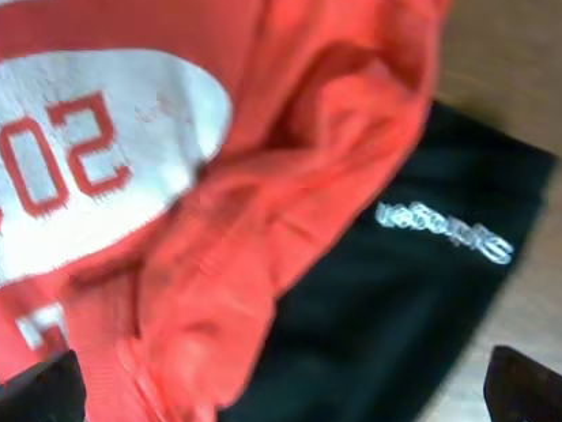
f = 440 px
[INFO] the small white logo at (442, 232)–point (114, 283) distance: 11.6cm
[INFO] point (278, 159)–point (304, 249) distance: 3.3cm
[INFO] point (161, 351)–point (290, 123) distance: 8.6cm
[INFO] point (268, 237)–point (478, 21) distance: 11.6cm
